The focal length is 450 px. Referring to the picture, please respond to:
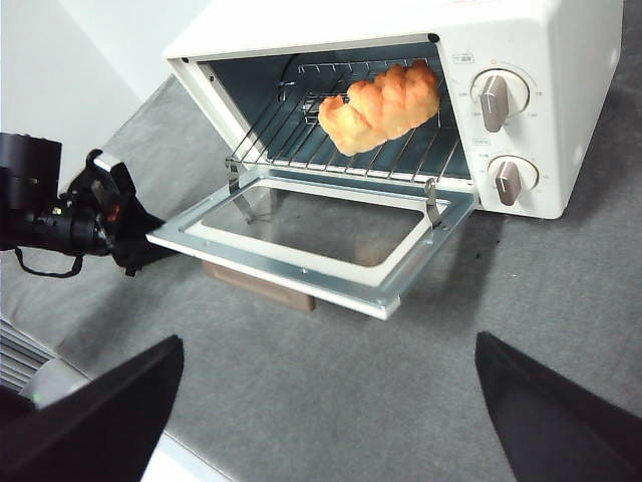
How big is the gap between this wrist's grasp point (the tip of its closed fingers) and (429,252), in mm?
232

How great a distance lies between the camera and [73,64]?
1.412 meters

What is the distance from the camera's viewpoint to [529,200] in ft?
1.186

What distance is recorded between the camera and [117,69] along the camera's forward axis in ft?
4.930

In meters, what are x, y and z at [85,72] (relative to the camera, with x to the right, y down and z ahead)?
(-0.774, -0.531, 1.446)

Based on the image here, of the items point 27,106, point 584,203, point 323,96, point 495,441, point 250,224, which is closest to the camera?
point 495,441

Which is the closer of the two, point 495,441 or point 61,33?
point 495,441

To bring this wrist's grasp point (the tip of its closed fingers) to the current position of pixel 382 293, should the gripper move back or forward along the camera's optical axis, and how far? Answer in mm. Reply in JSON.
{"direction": "forward", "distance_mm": 187}

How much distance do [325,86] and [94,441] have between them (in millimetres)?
572

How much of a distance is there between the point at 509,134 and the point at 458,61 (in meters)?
0.065

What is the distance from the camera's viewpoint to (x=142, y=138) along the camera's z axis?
83.4 centimetres

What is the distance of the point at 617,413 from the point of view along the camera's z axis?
80 millimetres

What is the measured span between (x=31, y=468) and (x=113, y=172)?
460 millimetres

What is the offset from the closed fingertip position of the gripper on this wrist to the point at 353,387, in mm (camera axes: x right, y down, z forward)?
(20, 94, 257)

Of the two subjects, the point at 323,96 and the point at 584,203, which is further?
the point at 323,96

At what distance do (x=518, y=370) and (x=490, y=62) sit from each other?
23.5cm

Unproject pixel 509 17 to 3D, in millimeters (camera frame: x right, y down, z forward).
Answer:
(100, -124, 254)

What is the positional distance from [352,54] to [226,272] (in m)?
0.313

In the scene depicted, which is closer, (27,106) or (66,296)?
(66,296)

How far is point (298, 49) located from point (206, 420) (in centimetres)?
33.4

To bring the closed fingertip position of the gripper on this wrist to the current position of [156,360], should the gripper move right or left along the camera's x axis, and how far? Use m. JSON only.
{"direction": "left", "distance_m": 0.041}

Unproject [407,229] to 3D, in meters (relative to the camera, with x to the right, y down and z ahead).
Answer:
(0.079, -0.010, 0.456)

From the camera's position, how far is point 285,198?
0.565 meters

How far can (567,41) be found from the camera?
0.275m

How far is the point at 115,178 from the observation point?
48.1 centimetres

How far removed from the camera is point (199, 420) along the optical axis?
42.1 cm

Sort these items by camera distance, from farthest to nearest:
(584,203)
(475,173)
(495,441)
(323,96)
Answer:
1. (323,96)
2. (584,203)
3. (475,173)
4. (495,441)
